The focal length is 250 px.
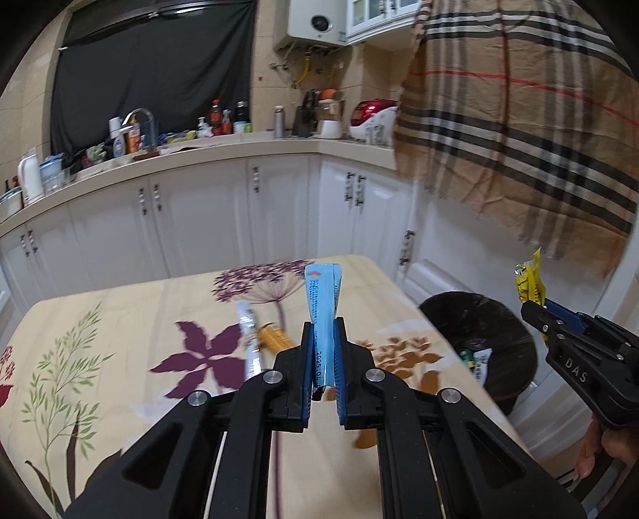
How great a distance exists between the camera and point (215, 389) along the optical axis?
0.201m

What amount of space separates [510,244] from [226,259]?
1.118 m

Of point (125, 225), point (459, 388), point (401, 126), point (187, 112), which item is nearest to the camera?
point (459, 388)

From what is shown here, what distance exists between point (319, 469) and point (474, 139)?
58.0 cm

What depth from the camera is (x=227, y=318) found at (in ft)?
0.945

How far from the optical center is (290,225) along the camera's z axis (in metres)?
1.195

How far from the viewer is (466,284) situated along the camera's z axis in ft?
1.819

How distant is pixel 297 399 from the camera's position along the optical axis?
7.2cm

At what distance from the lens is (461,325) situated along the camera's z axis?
1.578 ft

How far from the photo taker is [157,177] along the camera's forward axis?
0.767 metres

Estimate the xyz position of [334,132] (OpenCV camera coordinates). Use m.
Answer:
(0.058, -0.713, 1.154)

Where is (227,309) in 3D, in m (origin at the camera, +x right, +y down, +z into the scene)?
(-0.125, 0.054, 0.302)

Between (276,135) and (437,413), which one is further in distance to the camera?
(276,135)

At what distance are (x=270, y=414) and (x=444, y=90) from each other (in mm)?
634

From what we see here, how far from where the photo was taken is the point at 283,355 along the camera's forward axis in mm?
94

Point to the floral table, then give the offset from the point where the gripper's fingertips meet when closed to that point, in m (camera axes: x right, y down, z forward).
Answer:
(120, 319), offset (-0.293, 0.041, 0.127)

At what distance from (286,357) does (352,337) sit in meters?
0.189

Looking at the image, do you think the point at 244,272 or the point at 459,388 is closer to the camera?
the point at 459,388
